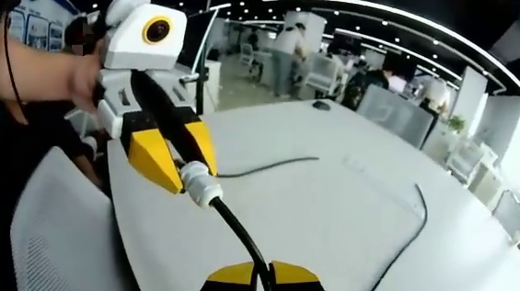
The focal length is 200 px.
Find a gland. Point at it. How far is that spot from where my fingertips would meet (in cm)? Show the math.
Where the fingertips would meet: pixel (262, 257), depth ~ 12.5 cm
Gland: pixel (197, 184), depth ~ 10.7 cm
Forward = object depth - fingertip depth = 10.7 - 12.5 = -1.8 cm
Right of the fingertips ~ -3.7 cm
Down from the fingertips ~ -5.3 cm
Total distance = sqrt(forward**2 + right**2 + down**2) = sqrt((-1.8)**2 + (-3.7)**2 + (-5.3)**2) = 6.7 cm
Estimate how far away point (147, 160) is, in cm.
10.7
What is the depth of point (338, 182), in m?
0.454
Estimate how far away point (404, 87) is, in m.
2.479
